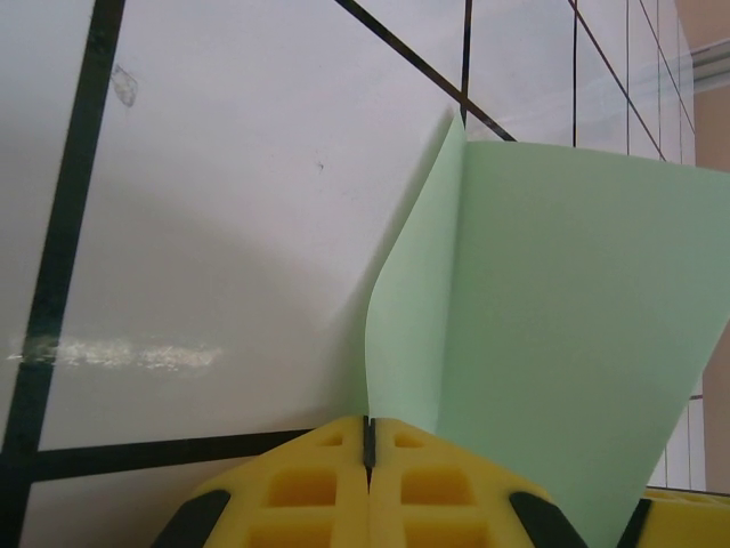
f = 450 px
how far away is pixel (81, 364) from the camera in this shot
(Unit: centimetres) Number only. 6.4
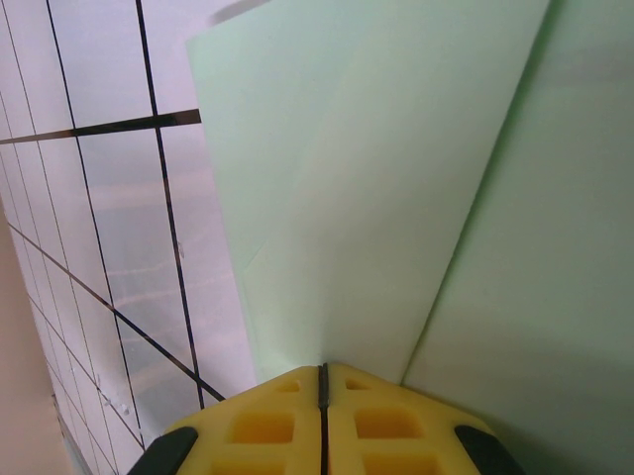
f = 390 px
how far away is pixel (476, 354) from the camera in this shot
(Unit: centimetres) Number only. 6.5
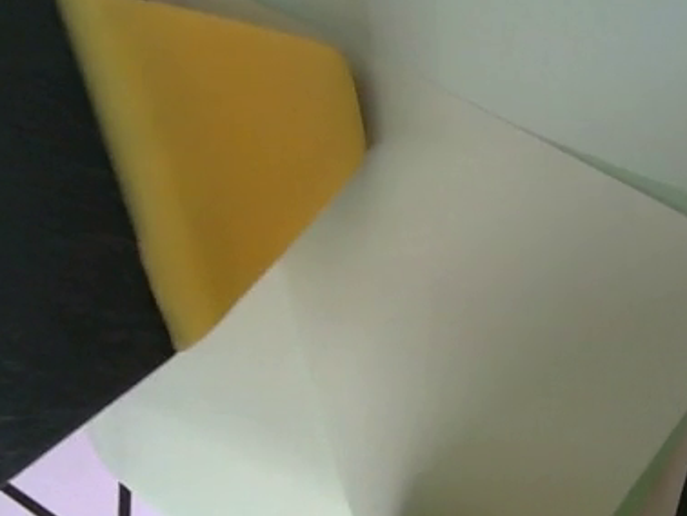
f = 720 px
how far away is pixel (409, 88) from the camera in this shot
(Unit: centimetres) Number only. 9.4
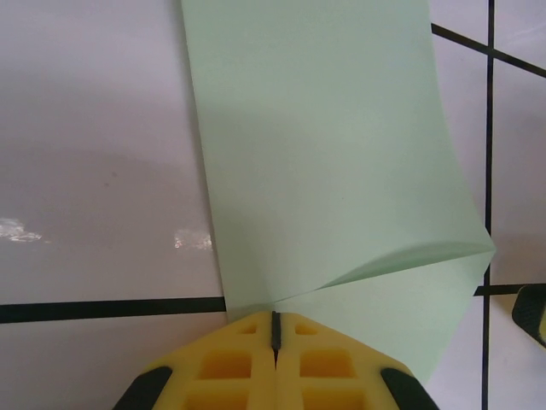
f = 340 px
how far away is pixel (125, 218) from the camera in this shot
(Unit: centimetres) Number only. 8.2
